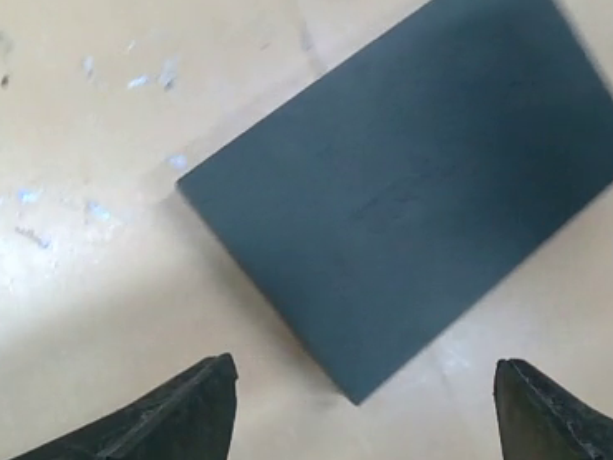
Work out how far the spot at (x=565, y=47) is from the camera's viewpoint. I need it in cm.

24.6cm.

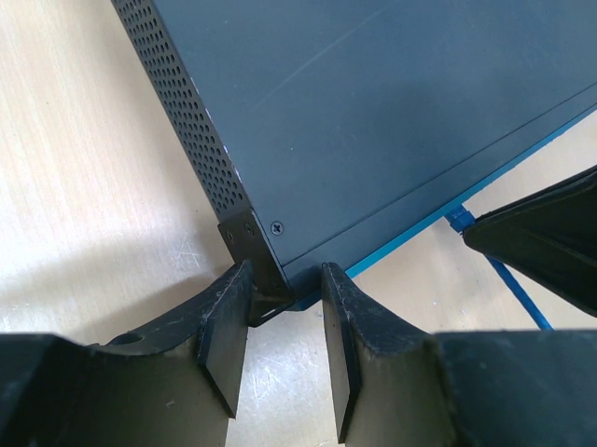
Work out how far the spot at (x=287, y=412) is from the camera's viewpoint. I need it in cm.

17.8cm.

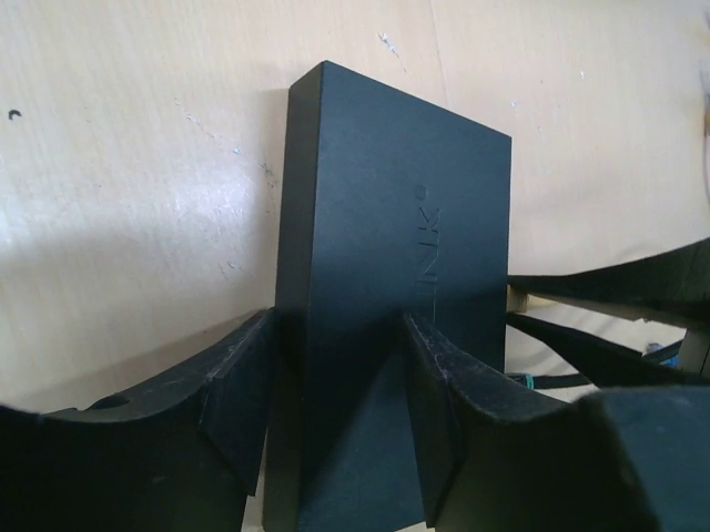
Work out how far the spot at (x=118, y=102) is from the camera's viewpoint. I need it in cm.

12.4cm.

